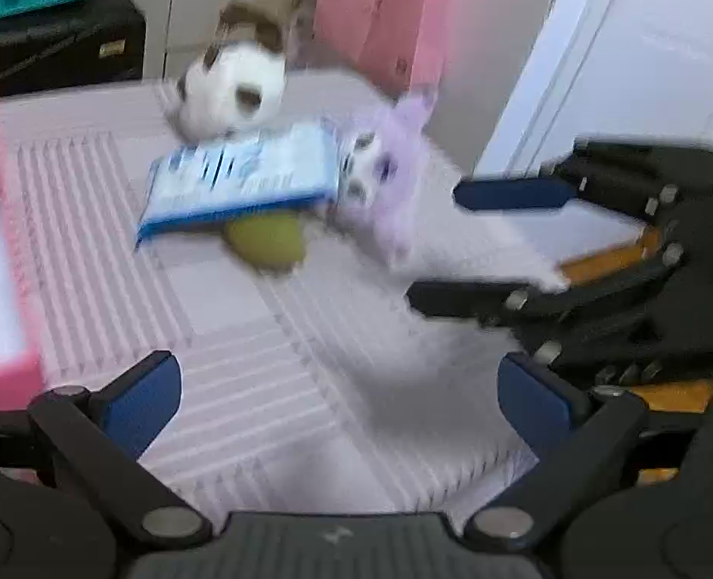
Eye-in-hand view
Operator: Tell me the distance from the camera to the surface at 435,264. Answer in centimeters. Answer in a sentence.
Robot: The estimated depth of the surface at 435,264 from the camera is 40.2 cm.
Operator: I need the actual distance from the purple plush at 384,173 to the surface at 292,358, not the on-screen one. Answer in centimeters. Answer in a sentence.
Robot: The distance of the purple plush at 384,173 from the surface at 292,358 is about 13.3 cm.
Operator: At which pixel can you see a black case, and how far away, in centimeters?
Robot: 69,36, 74.1 cm
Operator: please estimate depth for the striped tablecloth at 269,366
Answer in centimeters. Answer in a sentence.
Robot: Looking through the camera, the striped tablecloth at 269,366 is about 30.3 cm away.
